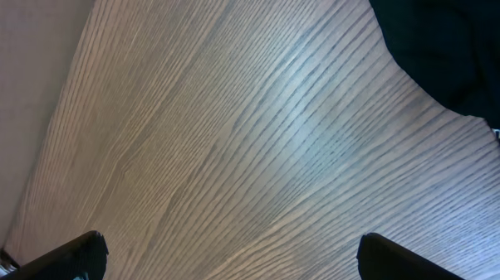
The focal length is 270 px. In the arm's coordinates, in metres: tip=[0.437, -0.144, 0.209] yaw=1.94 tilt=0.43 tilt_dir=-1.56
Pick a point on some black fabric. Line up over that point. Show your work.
Black fabric: pixel (442, 33)
Where the gripper would land: (312, 129)
Offset right in the image ~ 0.096 m
Offset up in the image ~ 0.089 m
Image right, in the arm's axes = (cos(yaw), sin(yaw)) = (cos(1.94), sin(1.94)) = (-0.361, 0.933)
Image up, in the arm's axes = (-sin(yaw), cos(yaw)) = (-0.933, -0.361)
Move = offset right * image right + offset up * image up = 0.096 * (-0.361, 0.933) + 0.089 * (-0.933, -0.361) = (-0.118, 0.057) m
Goal = tip + move = (0.437, -0.144) + (-0.118, 0.057) = (0.319, -0.087) m
Length of the move = sqrt((-0.118)**2 + 0.057**2) = 0.131 m
Lined up before the move (within 0.02 m)? 0.131 >= 0.02, so no
